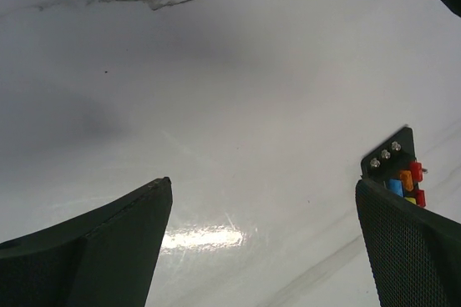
how far till the fingertips are even with the dark red fuse located at 416,168
A. 87 mm B. 60 mm
A
I'm aiming for the dark red fuse located at 416,168: left or right from here?
A. right B. left
A
